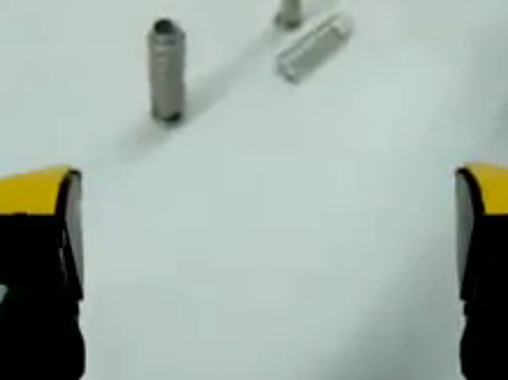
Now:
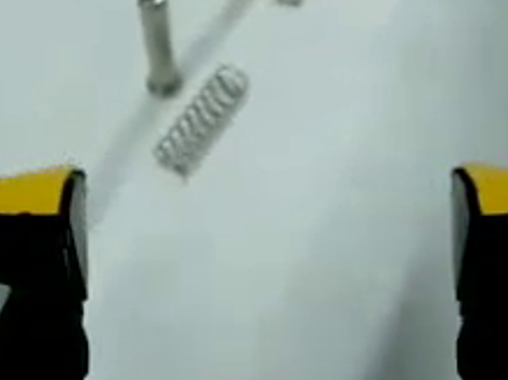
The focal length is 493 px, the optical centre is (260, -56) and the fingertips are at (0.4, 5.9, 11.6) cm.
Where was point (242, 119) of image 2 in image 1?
[345, 58]
